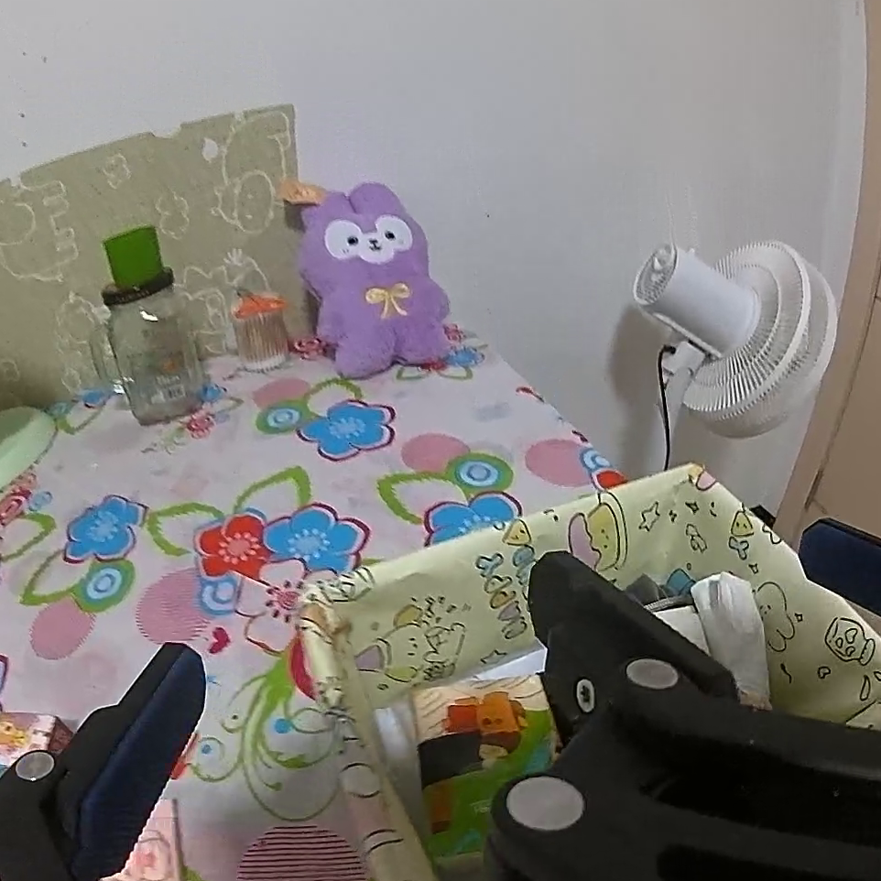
[request] Tell me the width of the purple plush bunny in the real world. Answer in cm. Number only.
[reply] 11.7
[request] Need the farther of the white fan at 755,319 and the purple plush bunny from the camera.
[reply] white fan
